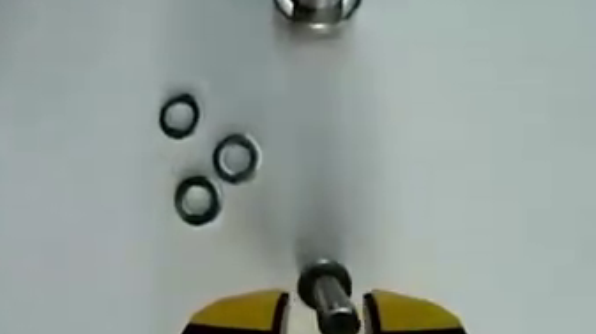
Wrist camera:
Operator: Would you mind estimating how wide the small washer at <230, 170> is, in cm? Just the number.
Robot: 1.9
